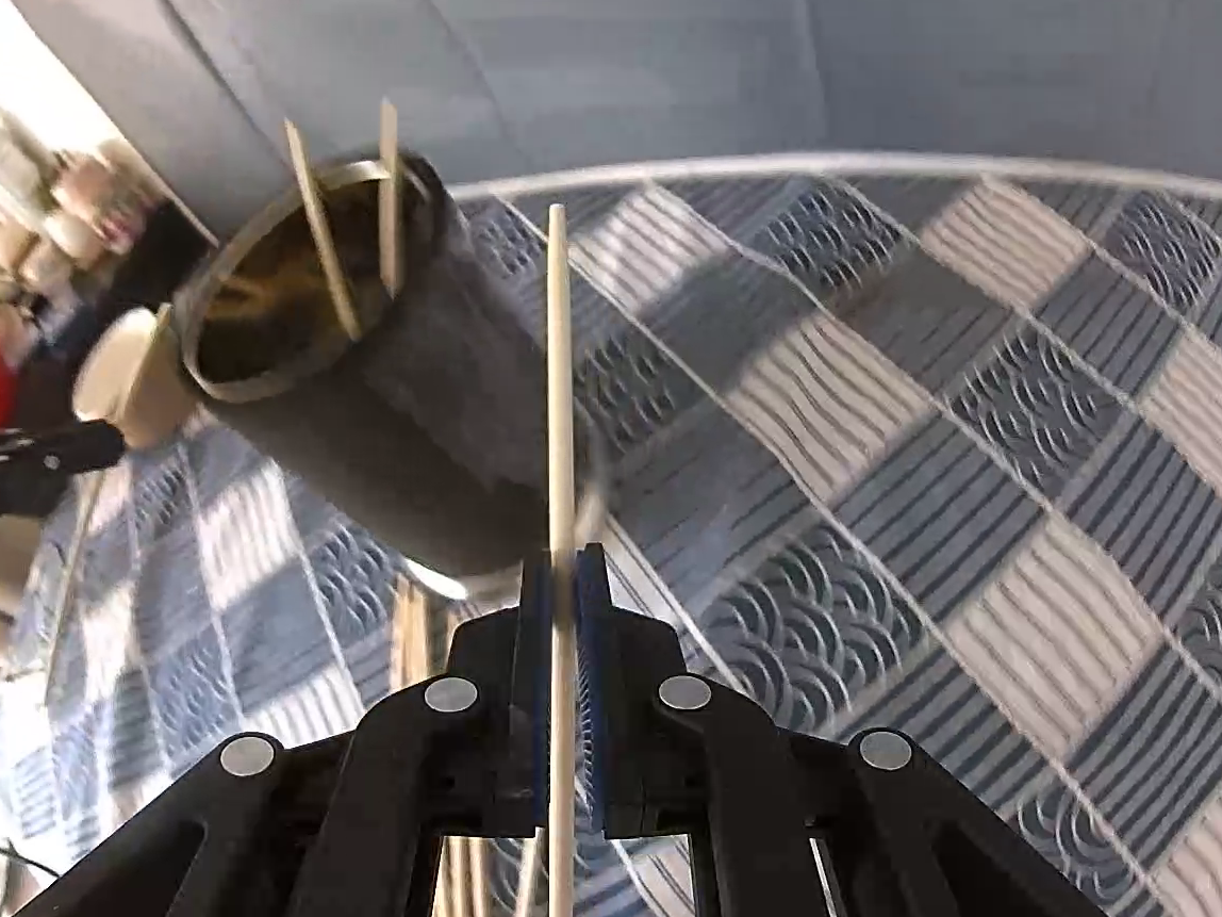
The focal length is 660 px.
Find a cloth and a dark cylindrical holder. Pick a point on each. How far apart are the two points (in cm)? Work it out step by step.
Cloth: at (1031, 476), depth ≈ 21.9 cm
Dark cylindrical holder: at (417, 423), depth ≈ 19.2 cm
Offset in the image plane ≈ 24.2 cm
Depth offset = 21.9 − 19.2 = 2.7 cm
Distance = √(offset in the image plane² + depth offset²) = √(24.2² + 2.7²) = 24.4 cm
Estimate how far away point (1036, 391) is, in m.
0.235
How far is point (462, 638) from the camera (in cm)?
9.3
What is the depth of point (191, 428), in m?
0.438
